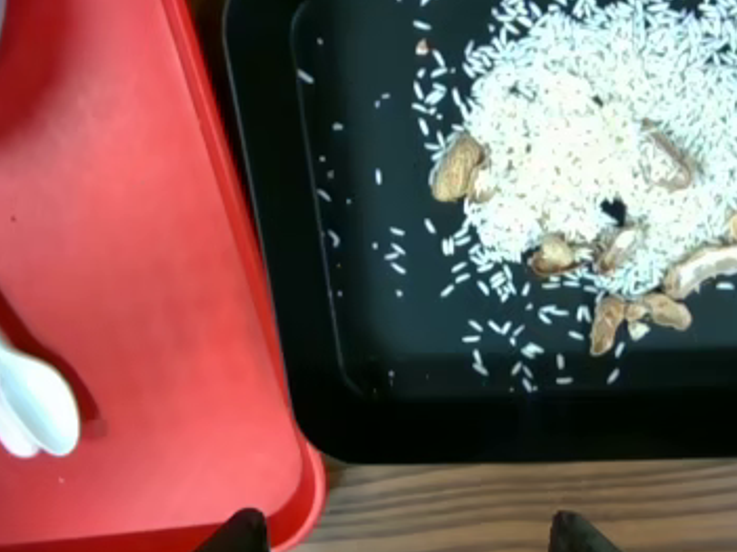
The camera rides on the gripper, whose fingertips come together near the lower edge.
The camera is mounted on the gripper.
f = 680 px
Operator: Would the gripper still be short of the black tray at (719, 395) after advancing 0.12 metres in the direction it points? True or false?
Robot: True.
Operator: distance left right from fingers to the black tray at (719, 395)? Use m. Tell me briefly.
Robot: It's 0.124 metres right.
